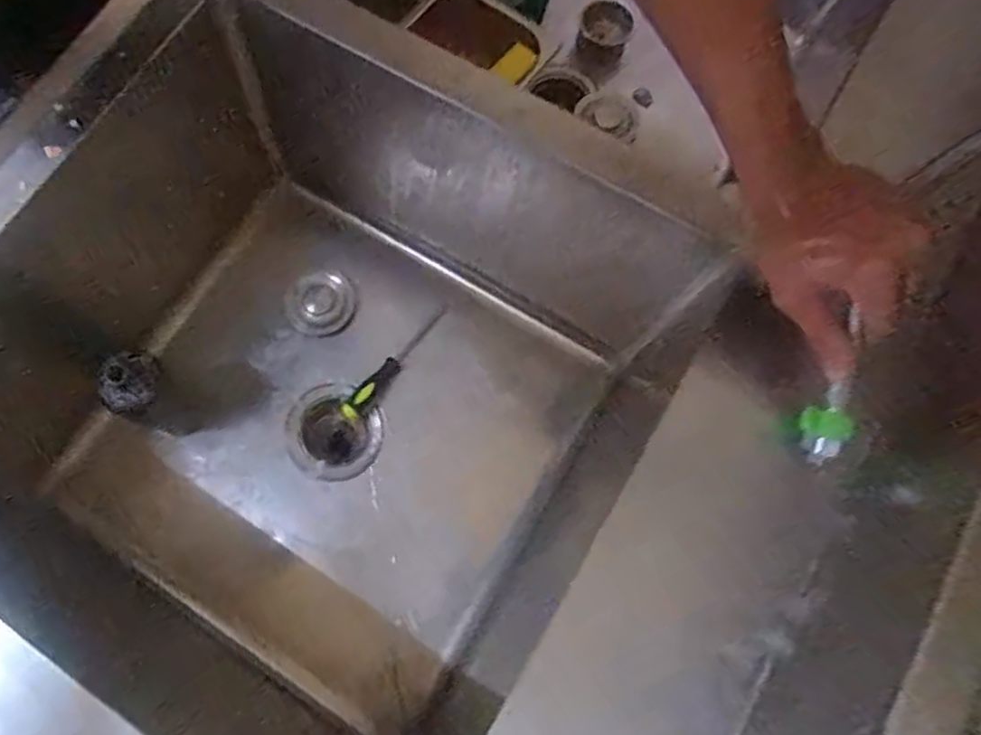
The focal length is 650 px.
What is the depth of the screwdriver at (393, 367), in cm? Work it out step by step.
Opposite edges: (443, 308), (346, 418)
Real size across the line of sight ≈ 17.4 cm
Size in the image = √((443 − 346)² + (418 − 308)²) = 147 px
Depth = focal length × real size ÷ size in the image = 650 × 17.4 ÷ 147 = 76.9 cm
